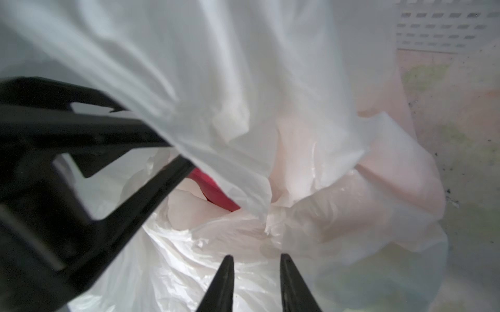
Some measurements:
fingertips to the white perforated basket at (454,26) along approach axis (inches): 6.2
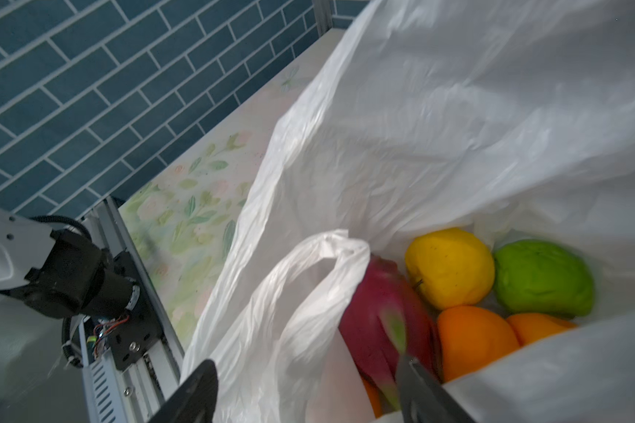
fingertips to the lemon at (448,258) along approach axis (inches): 4.9
